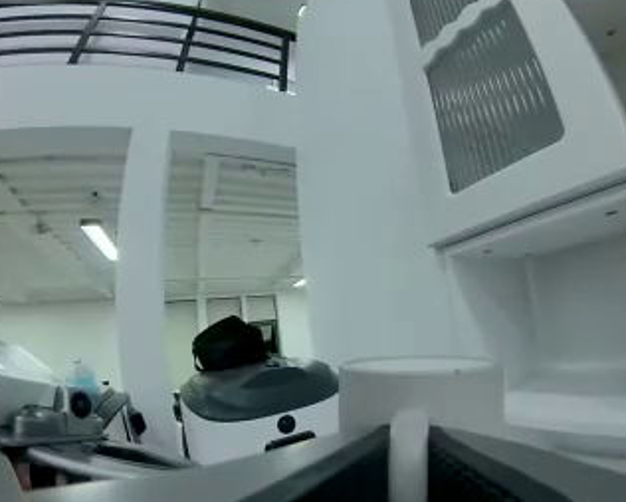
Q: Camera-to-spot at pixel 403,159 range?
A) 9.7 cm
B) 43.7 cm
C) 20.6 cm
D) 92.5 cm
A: D
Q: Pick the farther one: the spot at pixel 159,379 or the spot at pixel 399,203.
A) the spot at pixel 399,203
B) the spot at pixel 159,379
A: B
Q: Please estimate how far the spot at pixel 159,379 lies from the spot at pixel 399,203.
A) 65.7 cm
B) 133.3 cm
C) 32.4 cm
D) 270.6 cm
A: B
